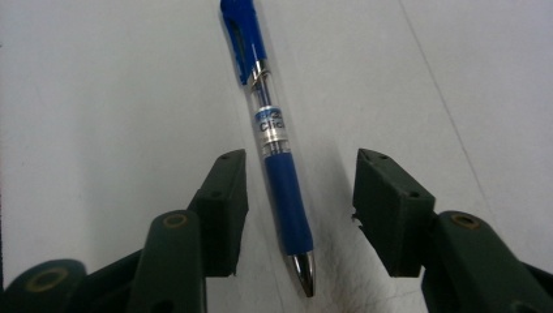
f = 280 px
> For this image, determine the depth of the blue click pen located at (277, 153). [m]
0.115 m
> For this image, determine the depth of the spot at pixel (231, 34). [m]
0.131 m
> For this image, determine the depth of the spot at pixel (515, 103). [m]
0.127 m
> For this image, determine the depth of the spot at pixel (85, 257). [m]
0.115 m
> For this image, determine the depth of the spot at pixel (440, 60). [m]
0.133 m
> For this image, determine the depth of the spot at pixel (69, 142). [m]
0.127 m
